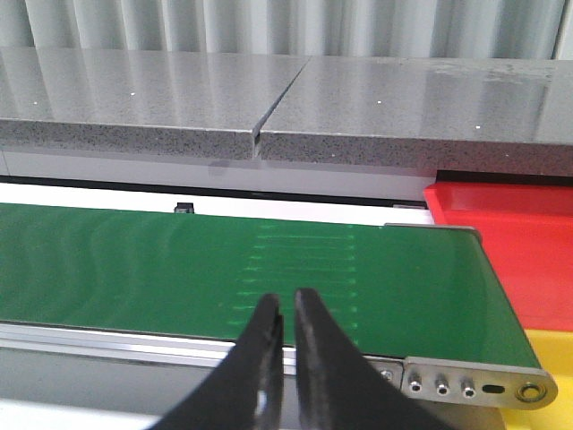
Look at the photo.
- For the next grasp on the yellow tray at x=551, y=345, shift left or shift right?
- right
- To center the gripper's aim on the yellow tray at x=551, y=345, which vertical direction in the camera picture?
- down
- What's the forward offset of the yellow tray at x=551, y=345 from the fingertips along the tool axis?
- approximately 16.8 centimetres
